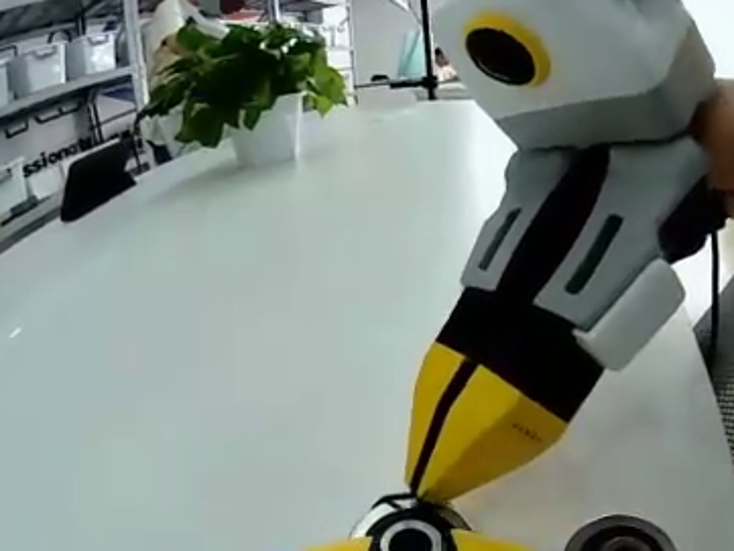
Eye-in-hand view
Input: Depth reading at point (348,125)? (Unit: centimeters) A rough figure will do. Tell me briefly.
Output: Roughly 123 cm.
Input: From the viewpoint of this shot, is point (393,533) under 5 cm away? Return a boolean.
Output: false
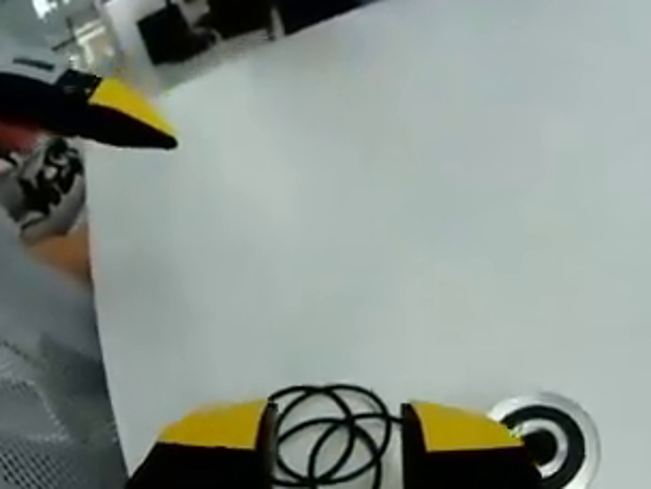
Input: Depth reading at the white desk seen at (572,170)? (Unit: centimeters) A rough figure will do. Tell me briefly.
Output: Roughly 22 cm.
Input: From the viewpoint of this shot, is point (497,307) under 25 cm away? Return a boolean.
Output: true
